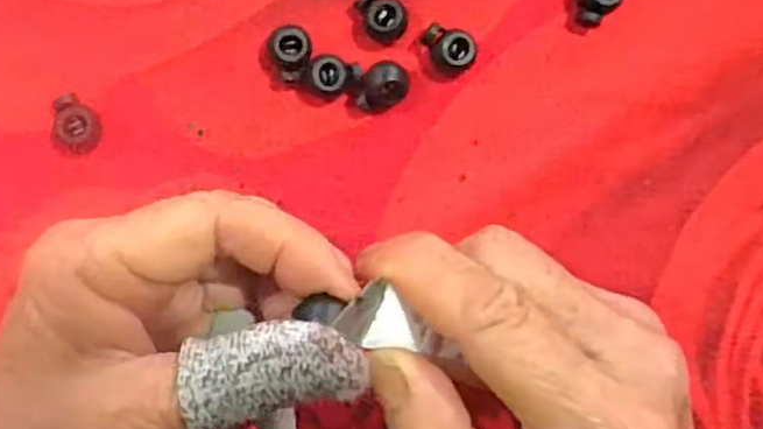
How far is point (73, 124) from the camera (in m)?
0.239
